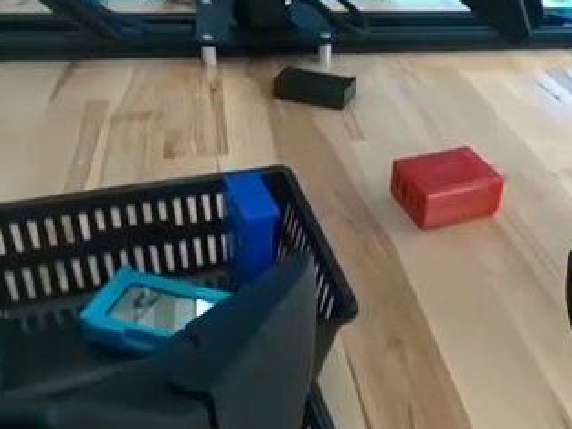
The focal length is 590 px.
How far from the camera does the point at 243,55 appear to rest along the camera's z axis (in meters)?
0.552

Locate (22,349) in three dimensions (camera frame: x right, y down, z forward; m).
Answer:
(-0.110, 0.057, 0.283)

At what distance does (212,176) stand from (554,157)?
259 mm

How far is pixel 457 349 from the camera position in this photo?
273mm

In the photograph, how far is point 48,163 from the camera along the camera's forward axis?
16.12 inches

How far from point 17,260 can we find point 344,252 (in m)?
0.156

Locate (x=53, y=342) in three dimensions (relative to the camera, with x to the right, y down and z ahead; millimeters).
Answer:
(-99, 55, 285)

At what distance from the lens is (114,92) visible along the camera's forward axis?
0.493 m

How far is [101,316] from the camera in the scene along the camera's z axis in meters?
0.276

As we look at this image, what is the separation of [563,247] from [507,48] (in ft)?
1.076

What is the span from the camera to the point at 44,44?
1.758 ft

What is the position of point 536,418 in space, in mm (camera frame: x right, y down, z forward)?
(105, 87, 240)

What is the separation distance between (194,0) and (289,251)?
1.334 ft

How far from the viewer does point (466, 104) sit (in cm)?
47.9

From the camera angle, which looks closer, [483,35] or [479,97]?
[479,97]

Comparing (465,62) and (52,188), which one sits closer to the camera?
(52,188)

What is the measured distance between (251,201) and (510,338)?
140mm

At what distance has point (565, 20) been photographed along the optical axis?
0.611m

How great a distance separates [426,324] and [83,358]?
0.154m

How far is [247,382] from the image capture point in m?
0.072

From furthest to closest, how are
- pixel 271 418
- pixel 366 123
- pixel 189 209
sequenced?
pixel 366 123, pixel 189 209, pixel 271 418

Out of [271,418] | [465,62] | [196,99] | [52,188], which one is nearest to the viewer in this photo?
[271,418]

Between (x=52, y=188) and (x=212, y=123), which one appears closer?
(x=52, y=188)
